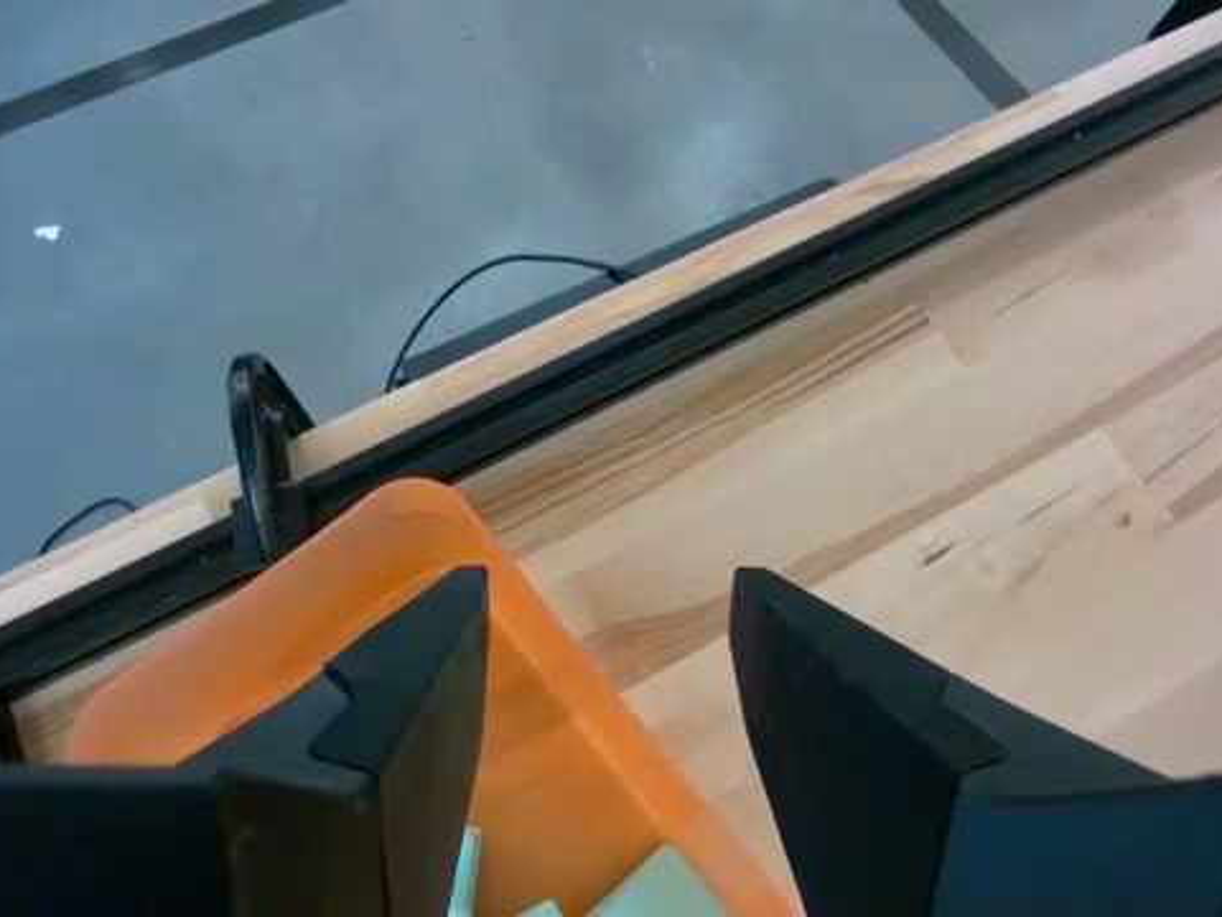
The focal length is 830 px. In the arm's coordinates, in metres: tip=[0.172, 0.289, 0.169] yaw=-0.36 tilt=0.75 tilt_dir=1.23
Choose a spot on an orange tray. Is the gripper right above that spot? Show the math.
Orange tray: pixel (584, 798)
Spot straight below the gripper: (594, 734)
Gap right in the picture ≈ -0.003 m
Gap up in the picture ≈ -0.019 m
Picture right, in the arm's axes = (cos(yaw), sin(yaw)) = (cos(-0.36), sin(-0.36)) = (0.936, -0.352)
Picture up, in the arm's axes = (-sin(yaw), cos(yaw)) = (0.352, 0.936)
Move = gap right × picture right + gap up × picture up = -0.003 × (0.936, -0.352) + (-0.019) × (0.352, 0.936) = (-0.009, -0.017) m
New position = tip + move = (0.172, 0.289) + (-0.009, -0.017) = (0.163, 0.272) m
Distance to move = √((-0.009)² + (-0.017)²) = 0.019 m
Lined up (within 0.02 m)? 0.019 < 0.02, so yes
